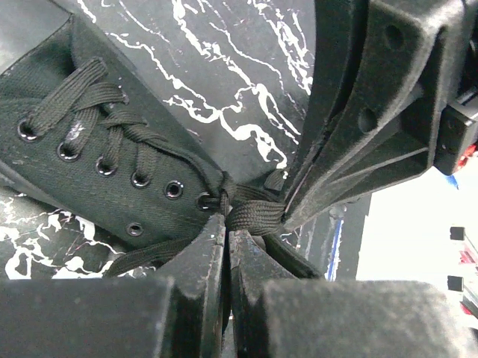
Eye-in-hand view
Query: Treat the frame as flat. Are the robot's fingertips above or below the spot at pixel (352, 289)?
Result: above
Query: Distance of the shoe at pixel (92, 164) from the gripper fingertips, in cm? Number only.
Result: 6.4
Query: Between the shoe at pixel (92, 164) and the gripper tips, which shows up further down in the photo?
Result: the gripper tips
